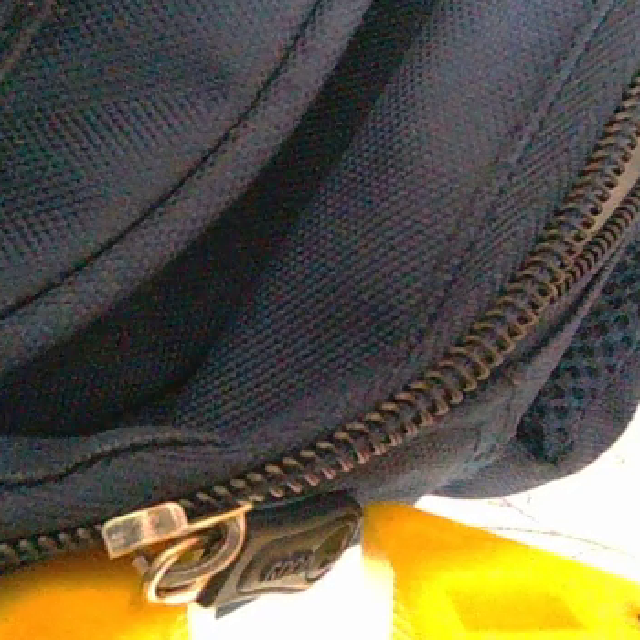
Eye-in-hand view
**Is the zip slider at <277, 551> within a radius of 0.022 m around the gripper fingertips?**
yep

